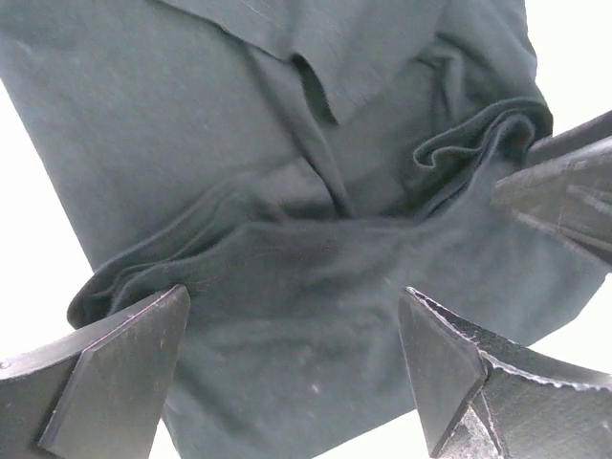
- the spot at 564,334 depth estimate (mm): 292
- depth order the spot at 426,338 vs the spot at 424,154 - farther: spot at 424,154
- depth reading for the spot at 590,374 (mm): 68
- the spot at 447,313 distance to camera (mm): 112
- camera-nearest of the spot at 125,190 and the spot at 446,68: spot at 125,190
